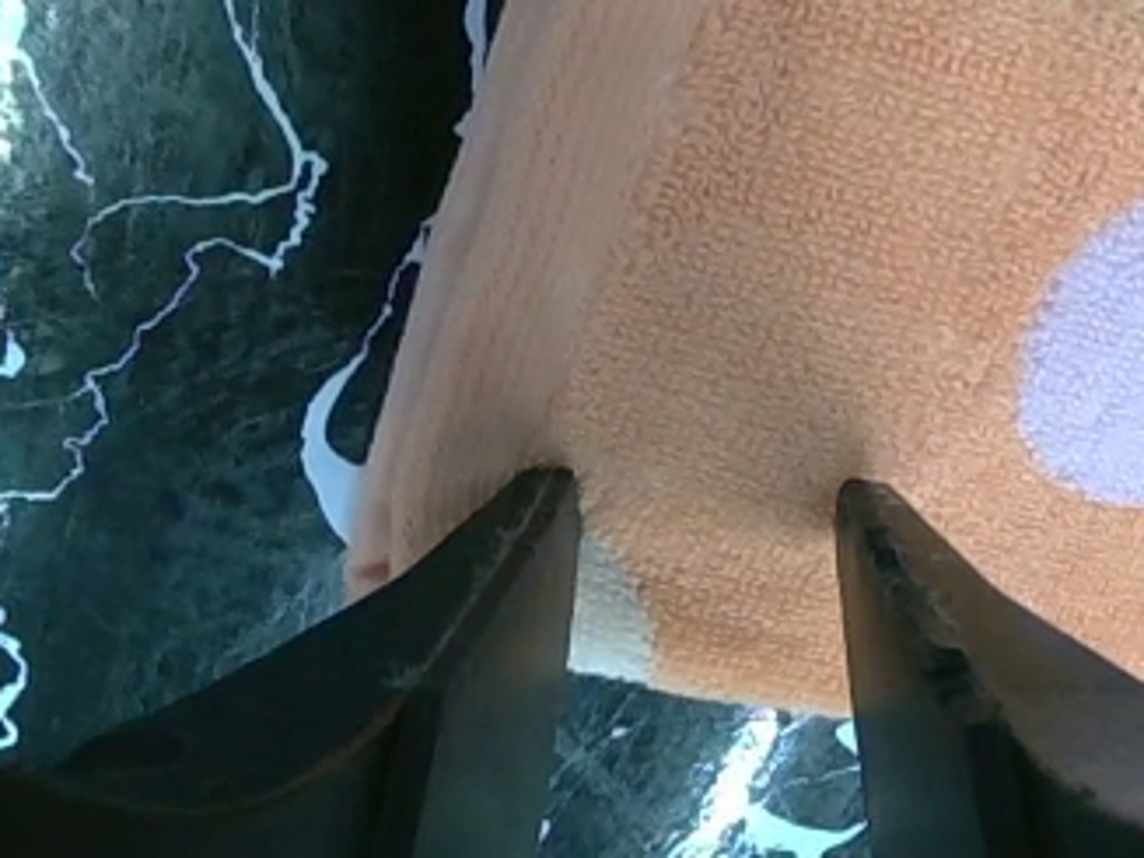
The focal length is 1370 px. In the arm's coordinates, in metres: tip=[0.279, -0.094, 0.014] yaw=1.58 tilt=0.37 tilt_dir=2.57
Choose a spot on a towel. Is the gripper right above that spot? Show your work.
Towel: pixel (1103, 89)
Spot straight below the gripper: (693, 500)
Offset right in the picture ≈ 0.040 m
Offset up in the picture ≈ 0.046 m
Picture right, in the arm's axes = (cos(yaw), sin(yaw)) = (cos(1.58), sin(1.58)) = (-0.009, 1.000)
Picture up, in the arm's axes = (-sin(yaw), cos(yaw)) = (-1.000, -0.009)
Move = offset right * picture right + offset up * picture up = 0.040 * (-0.009, 1.000) + 0.046 * (-1.000, -0.009) = (-0.046, 0.040) m
Target = tip + move = (0.279, -0.094) + (-0.046, 0.040) = (0.233, -0.054) m
Length of the move = sqrt((-0.046)^2 + 0.040^2) = 0.061 m
Lined up (within 0.02 m)? 0.061 >= 0.02, so no
